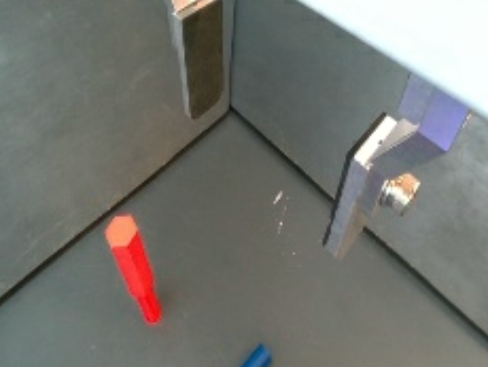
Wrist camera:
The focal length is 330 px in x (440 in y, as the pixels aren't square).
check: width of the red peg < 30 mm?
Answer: yep
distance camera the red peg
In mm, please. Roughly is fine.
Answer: Close to 245 mm.
